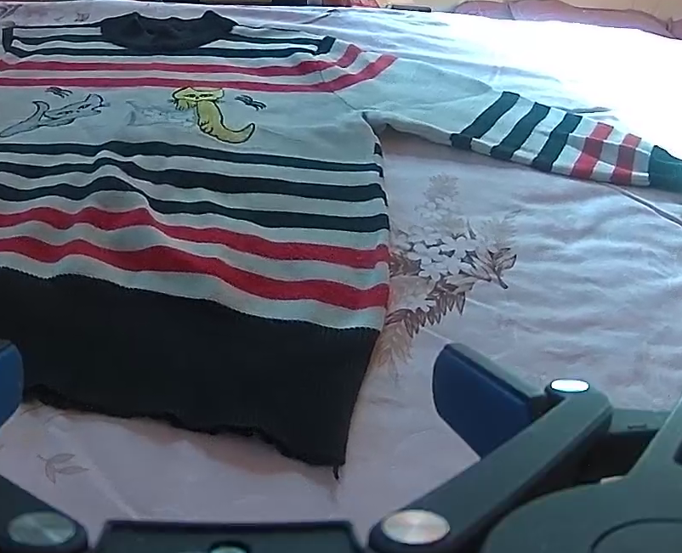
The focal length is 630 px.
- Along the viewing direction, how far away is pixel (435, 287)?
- about 419 mm
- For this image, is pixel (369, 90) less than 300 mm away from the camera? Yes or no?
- no
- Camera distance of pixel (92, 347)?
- about 334 mm
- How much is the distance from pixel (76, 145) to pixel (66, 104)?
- about 87 mm
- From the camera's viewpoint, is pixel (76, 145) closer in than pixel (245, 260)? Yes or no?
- no
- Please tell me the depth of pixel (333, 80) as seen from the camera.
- about 629 mm
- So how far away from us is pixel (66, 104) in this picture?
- about 542 mm
